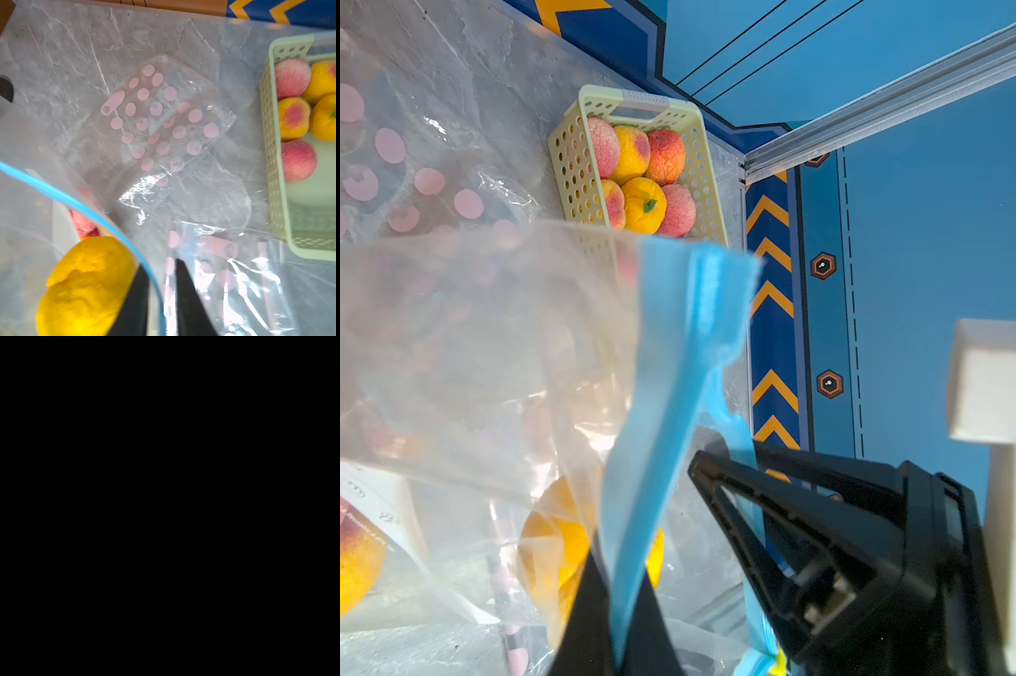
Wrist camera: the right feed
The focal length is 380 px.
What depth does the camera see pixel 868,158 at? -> 0.691 metres
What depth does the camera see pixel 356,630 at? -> 0.265 metres
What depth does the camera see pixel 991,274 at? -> 0.589 metres
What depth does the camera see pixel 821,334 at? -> 0.728 metres
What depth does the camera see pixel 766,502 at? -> 0.163 metres
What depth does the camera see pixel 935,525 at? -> 0.158 metres
